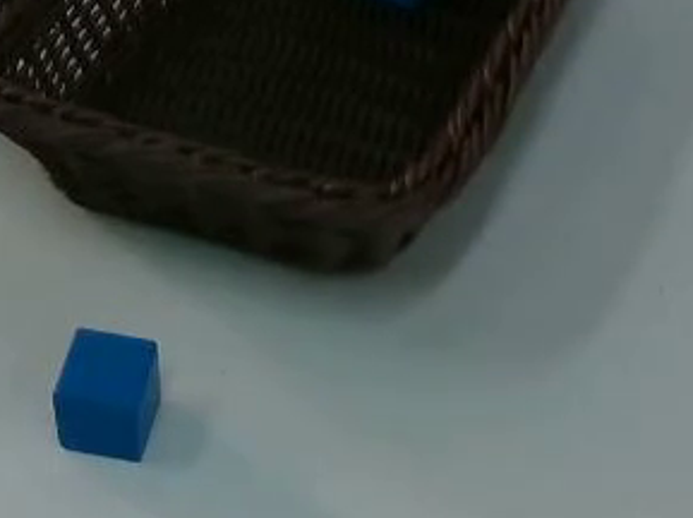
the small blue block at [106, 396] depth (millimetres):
463
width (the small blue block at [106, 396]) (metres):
0.033
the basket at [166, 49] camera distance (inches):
23.6
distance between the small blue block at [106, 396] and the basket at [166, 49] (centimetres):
19.6
